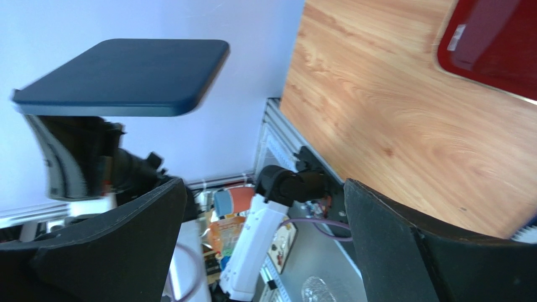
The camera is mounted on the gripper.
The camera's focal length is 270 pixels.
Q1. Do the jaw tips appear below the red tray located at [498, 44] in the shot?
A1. yes

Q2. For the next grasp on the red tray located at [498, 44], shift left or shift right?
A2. right

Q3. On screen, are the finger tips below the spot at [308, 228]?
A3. no

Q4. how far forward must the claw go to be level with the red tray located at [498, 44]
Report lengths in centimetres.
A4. roughly 19.4 cm

